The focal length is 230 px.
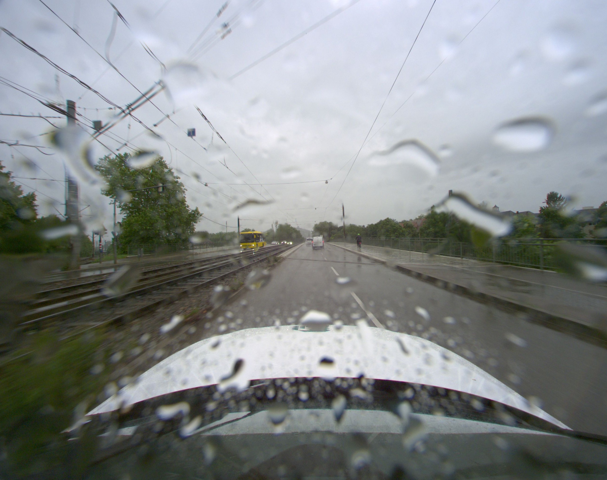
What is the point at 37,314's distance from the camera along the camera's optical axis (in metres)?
4.73

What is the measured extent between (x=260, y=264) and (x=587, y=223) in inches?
3982

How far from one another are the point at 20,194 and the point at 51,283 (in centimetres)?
3126

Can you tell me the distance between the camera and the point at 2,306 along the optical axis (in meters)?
5.89

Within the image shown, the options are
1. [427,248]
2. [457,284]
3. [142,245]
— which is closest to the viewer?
[457,284]

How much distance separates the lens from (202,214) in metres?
35.9

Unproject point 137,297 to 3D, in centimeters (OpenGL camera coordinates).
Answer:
(-487, -165, -651)

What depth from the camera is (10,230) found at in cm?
2954

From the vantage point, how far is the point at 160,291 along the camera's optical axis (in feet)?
24.1

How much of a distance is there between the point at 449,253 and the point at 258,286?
13.0m

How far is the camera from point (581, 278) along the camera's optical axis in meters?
7.57

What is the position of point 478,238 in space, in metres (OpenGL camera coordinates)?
(9.11, 0.00, -12.10)

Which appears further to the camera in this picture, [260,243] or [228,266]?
[260,243]

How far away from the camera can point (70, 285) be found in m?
8.36

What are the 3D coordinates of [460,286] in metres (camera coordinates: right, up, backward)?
(4.52, -1.38, -6.73)

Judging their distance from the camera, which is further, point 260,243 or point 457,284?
point 260,243

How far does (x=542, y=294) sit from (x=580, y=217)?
8933 centimetres

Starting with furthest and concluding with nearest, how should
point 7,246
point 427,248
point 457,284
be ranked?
1. point 7,246
2. point 427,248
3. point 457,284

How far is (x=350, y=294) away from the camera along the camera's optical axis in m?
6.37

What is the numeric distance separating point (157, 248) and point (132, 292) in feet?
94.1

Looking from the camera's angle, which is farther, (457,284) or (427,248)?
(427,248)

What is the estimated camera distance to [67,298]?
20.2ft

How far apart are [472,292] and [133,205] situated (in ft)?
121
